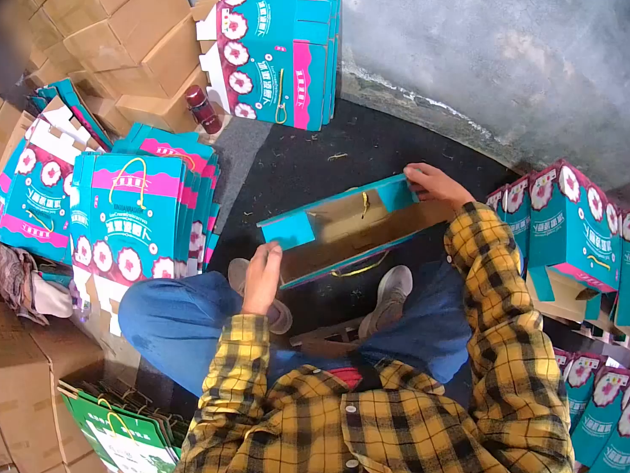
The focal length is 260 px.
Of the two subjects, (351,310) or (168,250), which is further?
(351,310)

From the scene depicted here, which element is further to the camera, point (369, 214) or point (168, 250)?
point (369, 214)

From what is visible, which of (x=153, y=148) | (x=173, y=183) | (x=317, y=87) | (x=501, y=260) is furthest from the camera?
(x=153, y=148)

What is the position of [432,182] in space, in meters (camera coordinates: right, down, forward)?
(0.206, -0.096, 0.421)

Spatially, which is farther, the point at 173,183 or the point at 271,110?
the point at 271,110

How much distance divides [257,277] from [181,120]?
0.743 metres

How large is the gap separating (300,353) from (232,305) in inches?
6.63

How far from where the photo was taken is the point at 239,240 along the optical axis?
0.793 metres

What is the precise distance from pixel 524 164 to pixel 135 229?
1.357 m

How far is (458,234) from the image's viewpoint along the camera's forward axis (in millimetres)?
361

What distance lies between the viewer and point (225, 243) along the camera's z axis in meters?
0.789

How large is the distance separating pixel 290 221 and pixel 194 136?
56.4cm

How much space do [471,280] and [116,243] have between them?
2.704 feet

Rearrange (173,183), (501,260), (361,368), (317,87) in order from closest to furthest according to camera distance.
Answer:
(501,260), (361,368), (173,183), (317,87)

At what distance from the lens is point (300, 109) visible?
0.797m

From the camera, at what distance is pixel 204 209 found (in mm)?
781

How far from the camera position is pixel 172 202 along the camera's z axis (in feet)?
1.826

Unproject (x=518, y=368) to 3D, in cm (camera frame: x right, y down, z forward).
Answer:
(21.8, 14.3, 19.0)

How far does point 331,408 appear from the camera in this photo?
0.269 metres

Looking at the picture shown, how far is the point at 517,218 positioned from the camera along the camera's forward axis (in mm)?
600

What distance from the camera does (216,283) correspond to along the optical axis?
1.747 feet

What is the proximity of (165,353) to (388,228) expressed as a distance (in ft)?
2.208

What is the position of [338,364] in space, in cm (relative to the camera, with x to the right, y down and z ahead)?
(3.8, 21.3, 39.9)
